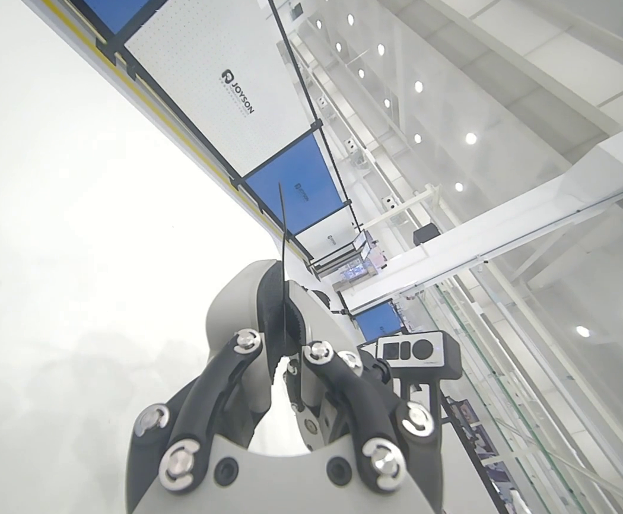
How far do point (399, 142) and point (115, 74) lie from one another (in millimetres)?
5035

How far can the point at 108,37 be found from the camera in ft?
5.251

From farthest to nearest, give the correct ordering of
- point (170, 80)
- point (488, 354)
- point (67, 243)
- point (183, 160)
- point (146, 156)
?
point (488, 354) > point (170, 80) > point (183, 160) > point (146, 156) > point (67, 243)

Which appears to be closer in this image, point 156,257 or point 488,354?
point 156,257

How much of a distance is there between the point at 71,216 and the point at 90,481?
0.190m

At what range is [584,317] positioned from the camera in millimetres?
3670

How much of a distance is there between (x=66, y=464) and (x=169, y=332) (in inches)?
5.03

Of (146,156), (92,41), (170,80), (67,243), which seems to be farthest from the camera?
(170,80)

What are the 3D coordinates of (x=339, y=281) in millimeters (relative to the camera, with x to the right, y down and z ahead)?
(455, 419, 4556)

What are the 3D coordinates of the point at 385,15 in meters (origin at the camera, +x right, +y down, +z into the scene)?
(1.107, -3.688, 4.511)

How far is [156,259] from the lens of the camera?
0.275 m

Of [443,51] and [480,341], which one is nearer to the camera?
[443,51]

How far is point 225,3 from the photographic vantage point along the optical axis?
1667 mm

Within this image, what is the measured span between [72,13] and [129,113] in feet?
6.373

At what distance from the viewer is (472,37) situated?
3586 mm

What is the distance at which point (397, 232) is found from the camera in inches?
206.31

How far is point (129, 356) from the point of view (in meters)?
0.188

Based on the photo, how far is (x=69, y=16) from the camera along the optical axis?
139.8cm

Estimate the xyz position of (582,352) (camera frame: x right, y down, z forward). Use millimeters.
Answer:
(3660, 1296, 3870)

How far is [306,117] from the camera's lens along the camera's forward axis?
7.928ft

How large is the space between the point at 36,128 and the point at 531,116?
4344 millimetres

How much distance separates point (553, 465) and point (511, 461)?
54.1cm

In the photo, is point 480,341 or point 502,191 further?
point 480,341
